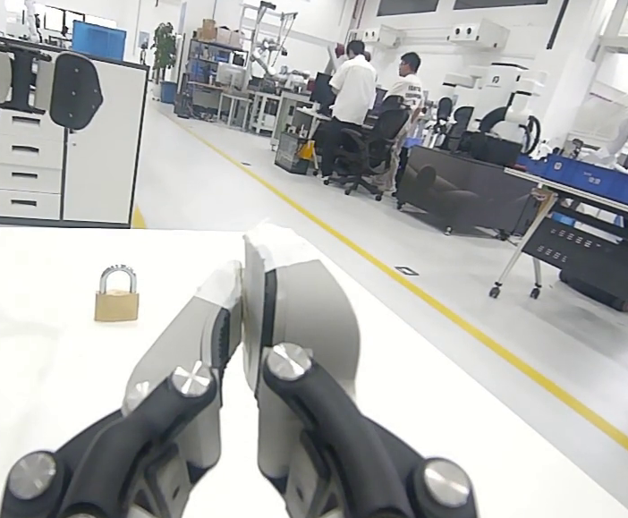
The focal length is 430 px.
Pick the farther one: pixel (561,195) or pixel (560,398).
Options: pixel (561,195) | pixel (560,398)
=> pixel (561,195)
Need depth of pixel (606,351) from the camera.
Options: 701 cm | 436 cm | 271 cm
=> 271 cm
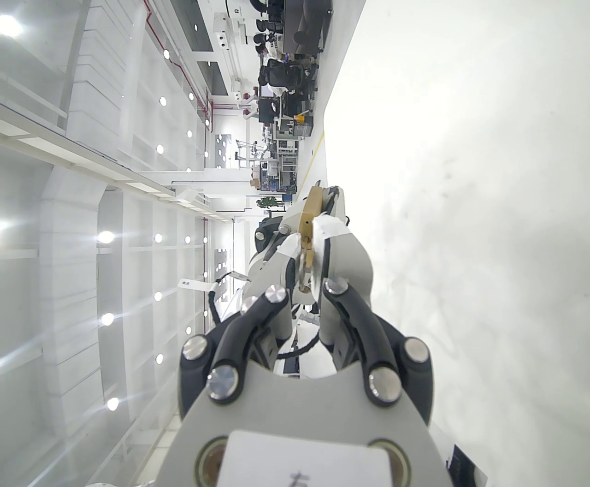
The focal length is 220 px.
Pick the farther one: pixel (474,109) or pixel (123,375).
Options: pixel (123,375) | pixel (474,109)
=> pixel (123,375)
Need depth of pixel (385,206) from the camera.
Options: 47 cm | 32 cm
=> 32 cm
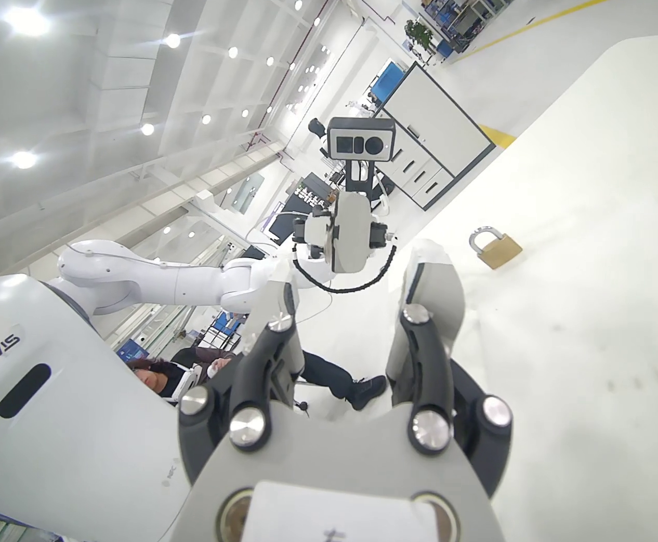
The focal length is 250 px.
Pick the farther one: the grey cabinet seen at (437,148) or the padlock seen at (496,248).
Options: the padlock | the grey cabinet
=> the grey cabinet
Need depth of pixel (589,321) from the camera.
Options: 44 cm | 20 cm
=> 20 cm
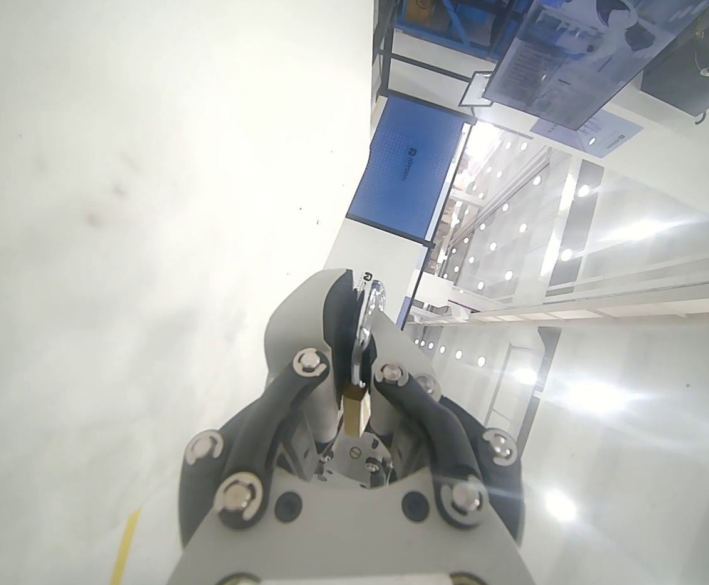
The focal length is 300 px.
Pick the farther one: pixel (558,561) or pixel (339,170).
Options: pixel (558,561) | pixel (339,170)
=> pixel (558,561)
Need depth of pixel (597,483) from the camera.
Options: 553 cm | 395 cm
=> 395 cm
